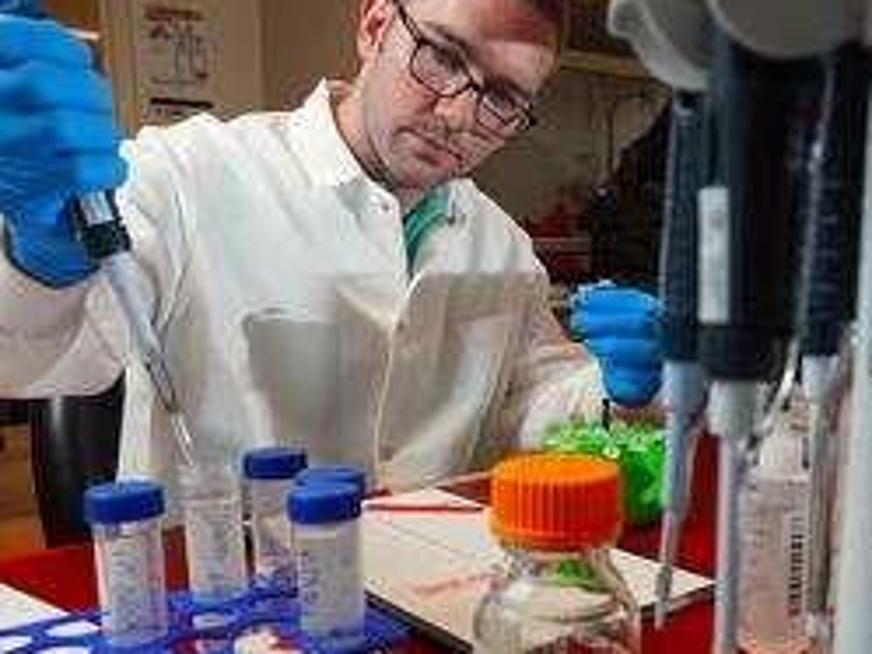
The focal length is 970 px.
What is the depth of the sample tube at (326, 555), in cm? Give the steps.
Endpoints: (328, 479), (333, 648)
Real size ≈ 8.9 cm
Size in the image = √((333 − 328)² + (648 − 479)²) = 169 px
Depth = focal length × real size ÷ size in the image = 970 × 8.9 ÷ 169 = 51.1 cm
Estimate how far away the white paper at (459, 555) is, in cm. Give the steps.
Endpoints: (367, 500), (681, 608)
Real size ≈ 24.4 cm
Size in the image = √((681 − 367)² + (608 − 500)²) = 332 px
Depth = focal length × real size ÷ size in the image = 970 × 24.4 ÷ 332 = 71.3 cm
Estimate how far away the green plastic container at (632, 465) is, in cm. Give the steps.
Endpoints: (542, 448), (663, 448)
Real size ≈ 10.4 cm
Size in the image = 663 − 542 = 121 px
Depth = focal length × real size ÷ size in the image = 970 × 10.4 ÷ 121 = 83.4 cm
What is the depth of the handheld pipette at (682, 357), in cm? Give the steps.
Endpoints: (672, 96), (666, 615)
Real size ≈ 15.9 cm
Size in the image = √((672 − 666)² + (615 − 96)²) = 519 px
Depth = focal length × real size ÷ size in the image = 970 × 15.9 ÷ 519 = 29.7 cm
